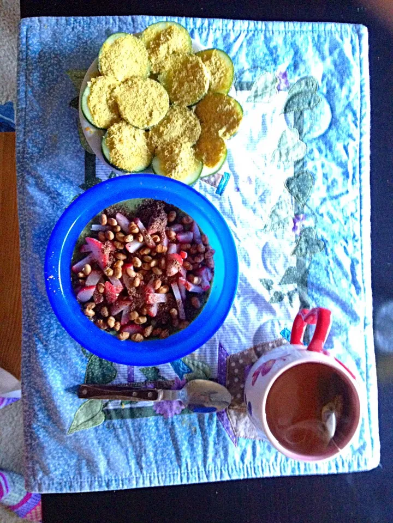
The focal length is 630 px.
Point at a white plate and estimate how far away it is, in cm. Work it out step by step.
Pixel: (99, 133)
Endpoints: (85, 136), (196, 42)
Apparent span = sqrt((196 - 85)**2 + (136 - 42)**2) = 145 px
Real span ~ 13.4 cm
Distance from the camera = focal length * real span / apparent span = 630 * 13.4 / 145 = 58.2 cm
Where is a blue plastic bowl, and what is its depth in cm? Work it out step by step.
Pixel: (67, 246)
Endpoints: (46, 249), (234, 292)
Apparent span = sqrt((234 - 46)**2 + (292 - 249)**2) = 193 px
Real span ~ 17.6 cm
Distance from the camera = focal length * real span / apparent span = 630 * 17.6 / 193 = 57.5 cm
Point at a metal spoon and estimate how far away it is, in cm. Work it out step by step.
Pixel: (186, 395)
Endpoints: (78, 390), (231, 397)
Apparent span = sqrt((231 - 78)**2 + (397 - 390)**2) = 153 px
Real span ~ 15.0 cm
Distance from the camera = focal length * real span / apparent span = 630 * 15.0 / 153 = 61.8 cm
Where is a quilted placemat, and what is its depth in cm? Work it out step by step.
Pixel: (269, 229)
Endpoints: (128, 487), (279, 23)
Apparent span = sqrt((279 - 128)**2 + (487 - 23)**2) = 488 px
Real span ~ 49.5 cm
Distance from the camera = focal length * real span / apparent span = 630 * 49.5 / 488 = 63.9 cm
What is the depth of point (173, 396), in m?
0.617
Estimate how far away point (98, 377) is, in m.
0.620
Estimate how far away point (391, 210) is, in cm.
67.3
